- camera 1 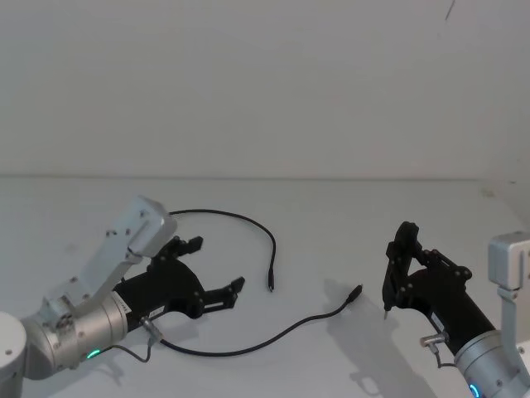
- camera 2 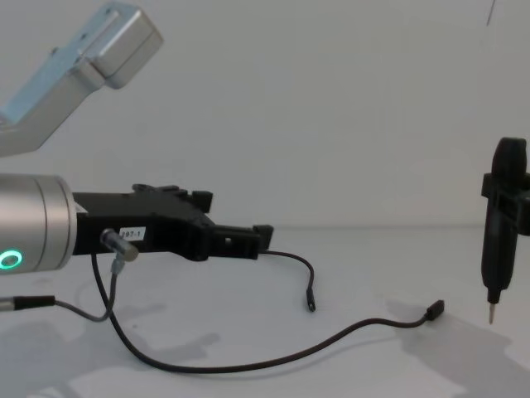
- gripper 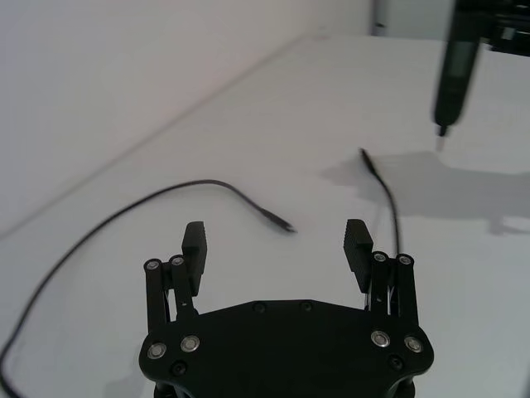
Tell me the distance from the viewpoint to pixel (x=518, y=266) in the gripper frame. 26.6cm
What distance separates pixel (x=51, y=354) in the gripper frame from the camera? 27.1cm
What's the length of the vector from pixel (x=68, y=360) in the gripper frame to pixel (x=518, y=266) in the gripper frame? 38.0cm
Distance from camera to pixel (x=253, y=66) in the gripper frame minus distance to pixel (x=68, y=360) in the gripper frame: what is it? 41.5cm
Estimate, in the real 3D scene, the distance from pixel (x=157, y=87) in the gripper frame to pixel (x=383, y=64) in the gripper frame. 42.0cm
